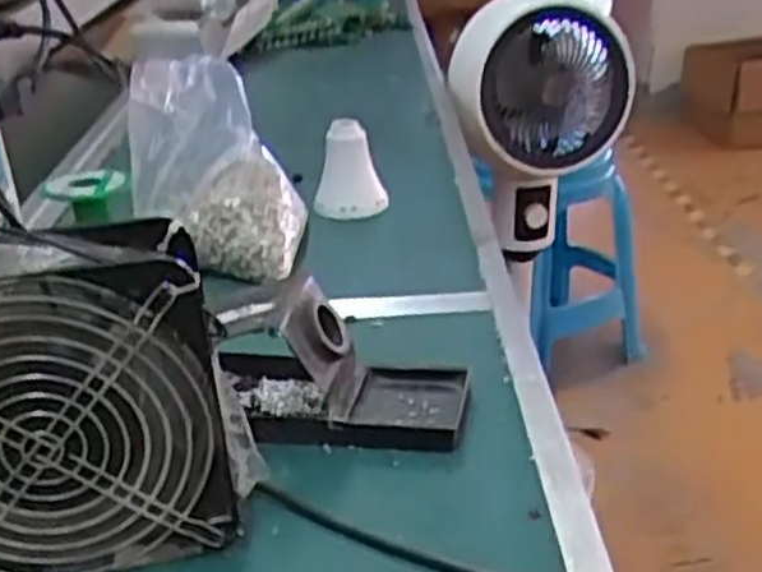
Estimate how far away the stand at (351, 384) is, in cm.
55.1
